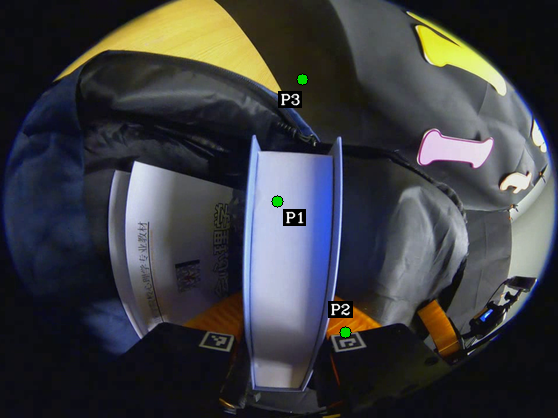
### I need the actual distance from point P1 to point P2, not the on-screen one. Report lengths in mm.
90

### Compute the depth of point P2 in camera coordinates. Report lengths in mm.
74

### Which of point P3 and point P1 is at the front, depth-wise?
point P1

